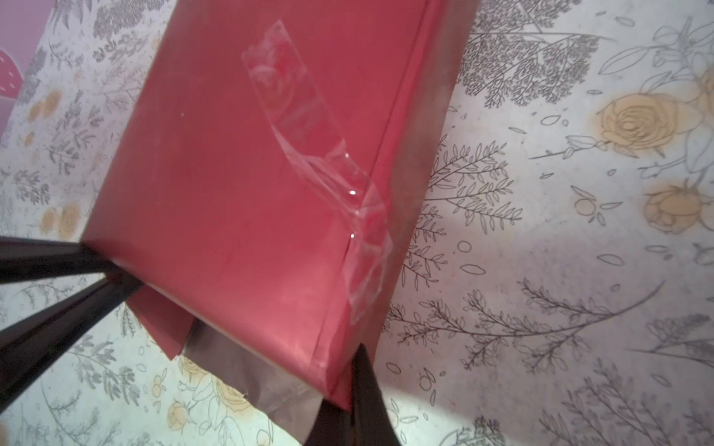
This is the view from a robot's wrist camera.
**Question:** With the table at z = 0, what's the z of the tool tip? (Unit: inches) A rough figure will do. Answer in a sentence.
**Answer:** The fingertips are 2 inches off the table.

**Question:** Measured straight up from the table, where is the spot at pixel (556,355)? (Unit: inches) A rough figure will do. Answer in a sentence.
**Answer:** Relative to the table, the height of the spot at pixel (556,355) is 0 inches.

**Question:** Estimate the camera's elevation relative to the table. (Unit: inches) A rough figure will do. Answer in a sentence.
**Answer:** The camera is 6 inches above the table.

